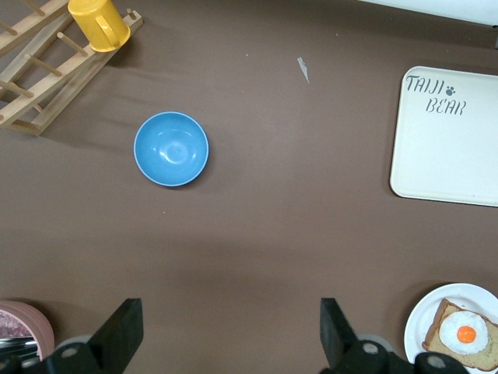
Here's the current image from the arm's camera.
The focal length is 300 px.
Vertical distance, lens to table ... 0.602 m
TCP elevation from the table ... 0.441 m
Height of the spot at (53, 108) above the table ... 0.015 m
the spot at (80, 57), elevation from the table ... 0.055 m
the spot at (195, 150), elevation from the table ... 0.016 m
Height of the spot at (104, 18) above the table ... 0.115 m
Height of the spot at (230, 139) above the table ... 0.000 m
